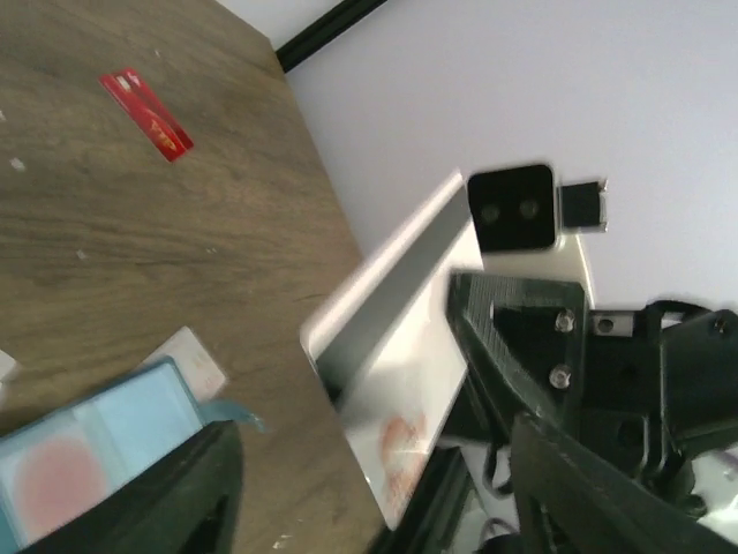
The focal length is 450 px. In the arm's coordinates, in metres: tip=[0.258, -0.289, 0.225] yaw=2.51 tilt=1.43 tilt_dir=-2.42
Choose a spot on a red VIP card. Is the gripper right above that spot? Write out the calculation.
Red VIP card: at (127, 87)
Going straight down, the gripper lands at: (373, 446)
Error right in the image ≈ -0.092 m
Error up in the image ≈ 0.368 m
Image right, in the arm's axes = (cos(yaw), sin(yaw)) = (cos(2.51), sin(2.51)) = (-0.807, 0.590)
Image up, in the arm's axes = (-sin(yaw), cos(yaw)) = (-0.590, -0.807)
Move = error right × image right + error up × image up = -0.092 × (-0.807, 0.590) + 0.368 × (-0.590, -0.807) = (-0.143, -0.351) m
New position = tip + move = (0.258, -0.289) + (-0.143, -0.351) = (0.115, -0.640) m
Length of the move = √((-0.143)² + (-0.351)²) = 0.379 m
Lined up (within 0.02 m)? 0.379 ≥ 0.02, so no
